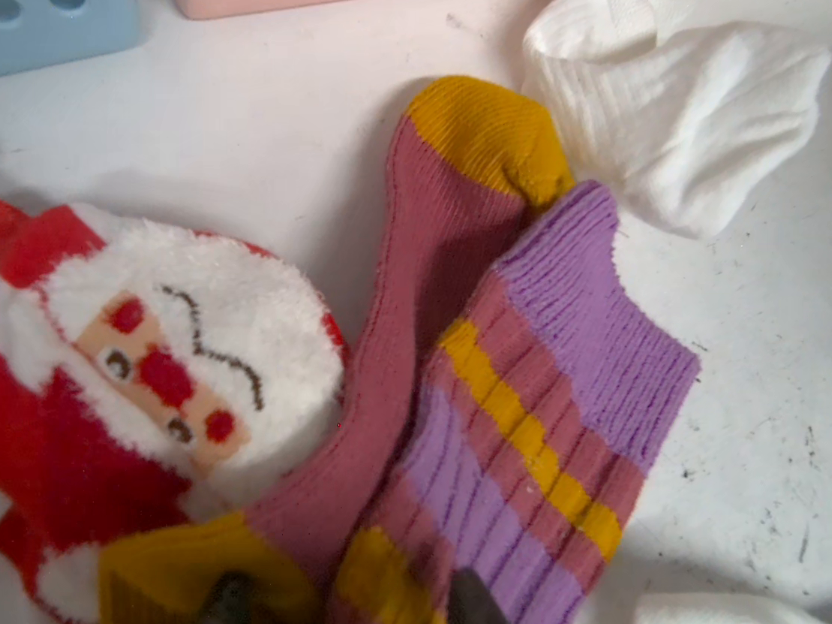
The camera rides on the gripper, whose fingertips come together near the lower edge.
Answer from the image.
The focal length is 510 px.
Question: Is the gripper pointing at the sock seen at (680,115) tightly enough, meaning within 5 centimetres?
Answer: no

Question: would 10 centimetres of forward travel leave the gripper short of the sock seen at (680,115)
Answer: no

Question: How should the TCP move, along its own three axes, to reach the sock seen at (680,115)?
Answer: 9.0 centimetres to the right, 7.0 centimetres up and 8.1 centimetres forward

